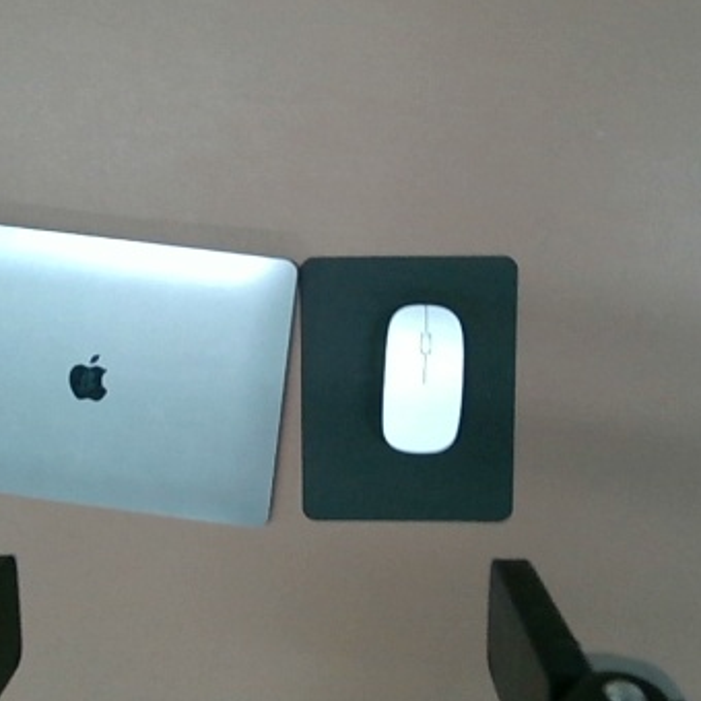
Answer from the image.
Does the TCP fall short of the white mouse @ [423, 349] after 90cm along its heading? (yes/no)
no
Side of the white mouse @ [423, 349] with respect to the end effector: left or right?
right
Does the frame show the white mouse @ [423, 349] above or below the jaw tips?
above
